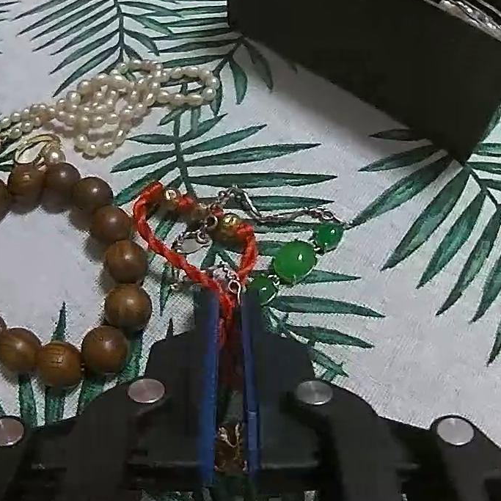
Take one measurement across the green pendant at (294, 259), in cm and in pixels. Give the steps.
Actual span ≈ 1.5 cm
Opposite edges: (276, 276), (309, 246)
Apparent span = √((309 - 276)² + (276 - 246)²) = 45 px
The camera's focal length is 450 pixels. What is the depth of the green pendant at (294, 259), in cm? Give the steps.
Depth = focal length × actual span / apparent span = 450 × 1.5 / 45 = 15.0 cm
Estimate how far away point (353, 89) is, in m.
0.180
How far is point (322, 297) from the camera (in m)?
0.133
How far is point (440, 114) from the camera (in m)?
0.155
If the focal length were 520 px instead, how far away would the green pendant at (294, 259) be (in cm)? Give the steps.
Depth = focal length × actual span / apparent span = 520 × 1.5 / 45 = 17.3 cm
